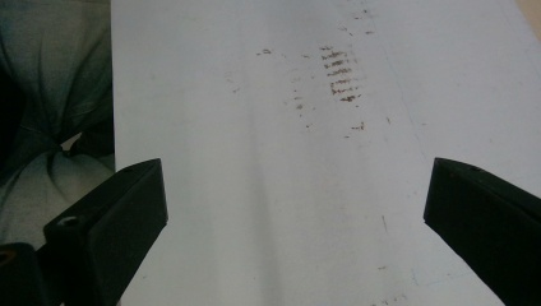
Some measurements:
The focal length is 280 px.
the stained white sheet at (x=274, y=158) depth from viewpoint ... 271 mm
estimated depth of the point at (x=124, y=125) ... 269 mm
sensor-to-point at (x=14, y=58) distance ... 385 mm
the stained white sheet at (x=274, y=158) → the point at (x=268, y=121) length ... 39 mm
closest to lens, the point at (x=144, y=119) or the point at (x=494, y=15) ... the point at (x=144, y=119)
measured depth of the point at (x=142, y=128) ... 270 mm
depth of the point at (x=268, y=121) ... 282 mm
